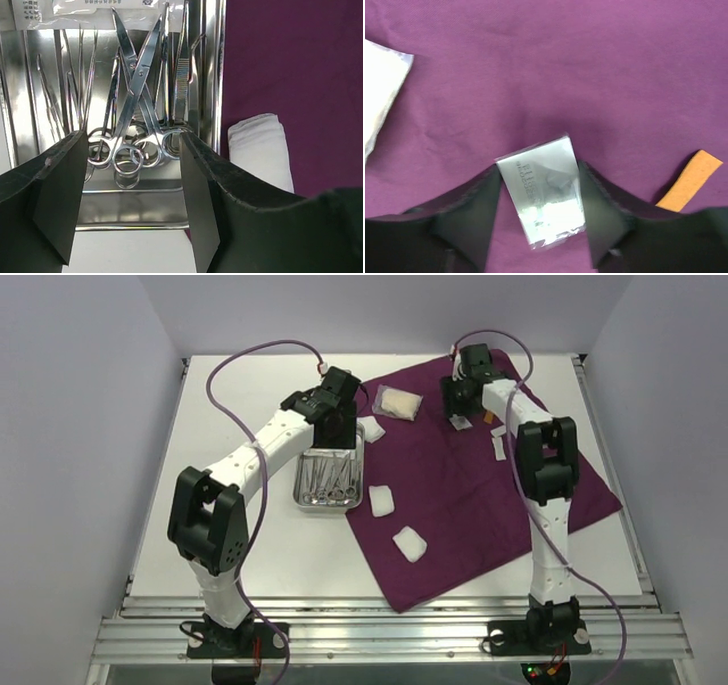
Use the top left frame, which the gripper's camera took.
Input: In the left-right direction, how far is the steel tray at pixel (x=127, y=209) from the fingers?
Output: Left: 1.0 cm.
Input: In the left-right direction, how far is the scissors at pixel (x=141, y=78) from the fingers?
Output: Right: 0.3 cm.
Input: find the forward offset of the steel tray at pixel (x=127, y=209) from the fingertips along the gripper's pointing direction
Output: 1.9 cm.
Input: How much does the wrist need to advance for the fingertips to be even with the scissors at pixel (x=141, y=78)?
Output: 9.1 cm.
